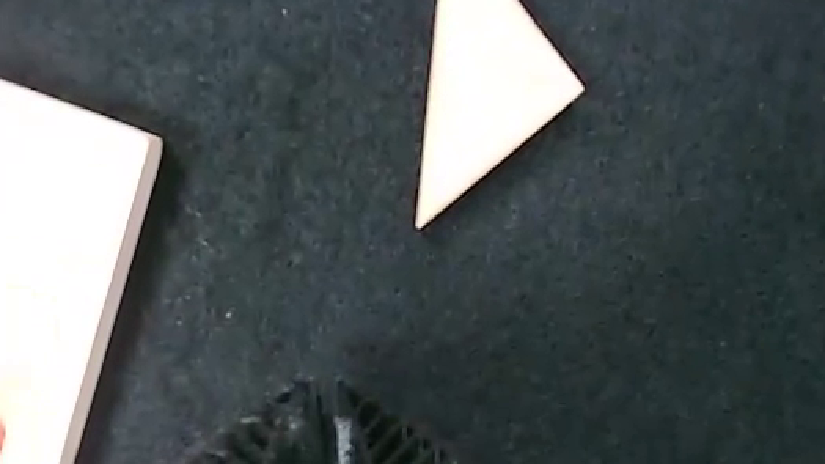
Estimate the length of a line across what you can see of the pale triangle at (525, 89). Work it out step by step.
True span: about 2.5 cm
Edges: (428, 81), (580, 95)
Apparent span = sqrt((580 - 428)^2 + (95 - 81)^2) = 153 px
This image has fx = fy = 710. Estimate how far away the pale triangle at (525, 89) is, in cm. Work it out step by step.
Depth = focal length * true span / apparent span = 710 * 2.5 / 153 = 11.6 cm
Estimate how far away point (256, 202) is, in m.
0.12
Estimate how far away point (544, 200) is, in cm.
12.6
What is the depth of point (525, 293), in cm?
12.9
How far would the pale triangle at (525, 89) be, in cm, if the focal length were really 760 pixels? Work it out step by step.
Depth = focal length * true span / apparent span = 760 * 2.5 / 153 = 12.4 cm
